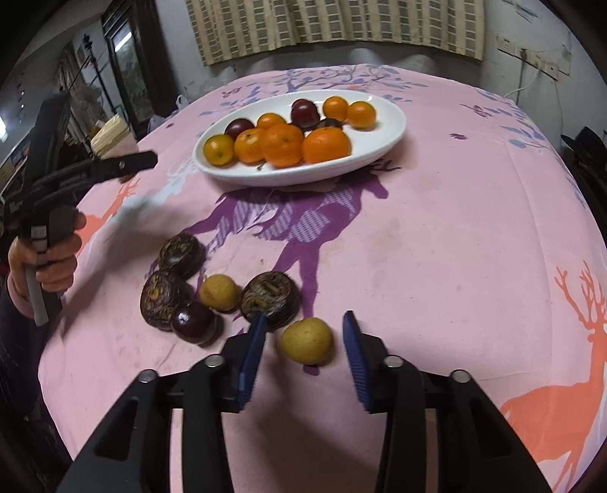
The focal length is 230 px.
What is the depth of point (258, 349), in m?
0.096
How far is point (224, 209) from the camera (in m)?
0.212
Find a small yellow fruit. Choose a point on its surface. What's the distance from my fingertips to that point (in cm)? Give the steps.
Where the fingertips would meet: at (306, 322), depth ≈ 12.9 cm
Small yellow fruit: at (306, 341), depth ≈ 10.9 cm
Ahead = object depth − fingertip depth = 10.9 − 12.9 = -2.0 cm
Right of the fingertips ≈ 0.0 cm
Down from the fingertips ≈ 0.4 cm
Straight-line distance = √(ahead² + right² + down²) = √((-2.0)² + 0.0² + 0.4²) = 2.0 cm
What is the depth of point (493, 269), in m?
0.126
